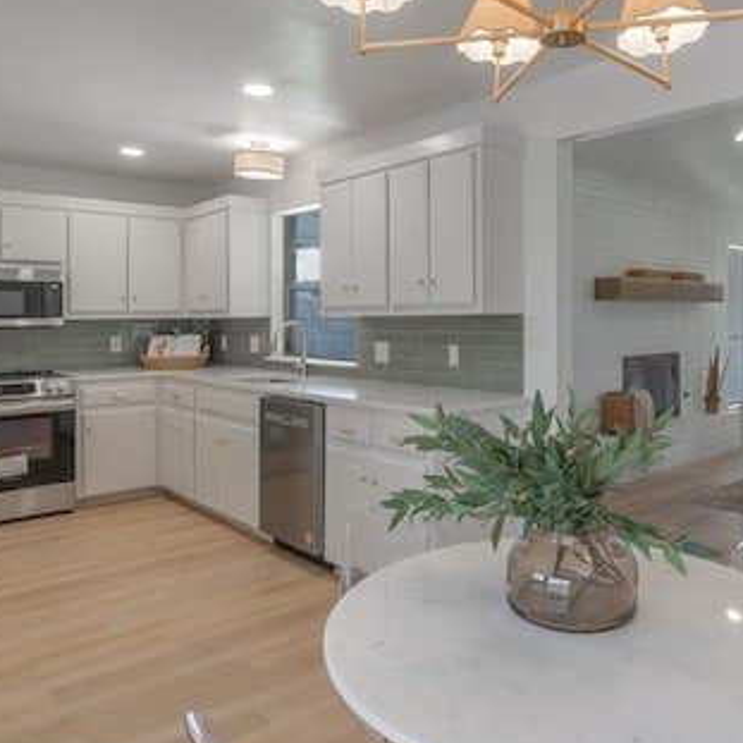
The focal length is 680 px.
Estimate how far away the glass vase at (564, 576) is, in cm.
129.1
